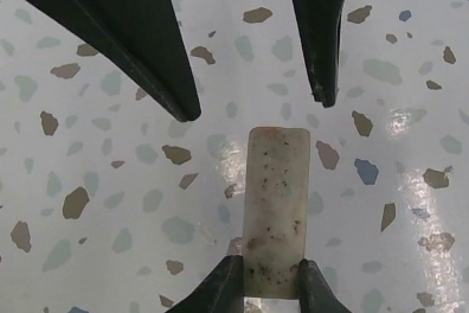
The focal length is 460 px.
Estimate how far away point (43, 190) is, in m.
0.294
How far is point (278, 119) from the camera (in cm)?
30.0
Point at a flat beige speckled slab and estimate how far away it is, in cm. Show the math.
Location: (275, 202)
Opposite edges: (270, 298), (280, 126)
Span in the image = √((280 − 270)² + (298 − 126)²) = 172 px
True span ≈ 5.5 cm
Distance = focal length × true span ÷ span in the image = 460 × 5.5 ÷ 172 = 14.7 cm
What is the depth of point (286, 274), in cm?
14.5
